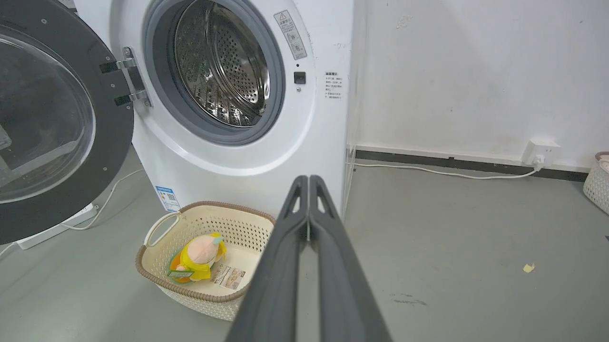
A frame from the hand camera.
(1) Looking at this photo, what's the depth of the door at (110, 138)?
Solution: about 52 centimeters
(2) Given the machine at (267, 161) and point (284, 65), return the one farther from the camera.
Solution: the machine at (267, 161)
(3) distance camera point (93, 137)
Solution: about 45 centimeters
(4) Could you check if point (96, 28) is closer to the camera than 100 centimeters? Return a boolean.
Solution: true
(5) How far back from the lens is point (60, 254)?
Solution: about 72 centimeters
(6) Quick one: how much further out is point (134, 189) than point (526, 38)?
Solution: about 30 centimeters
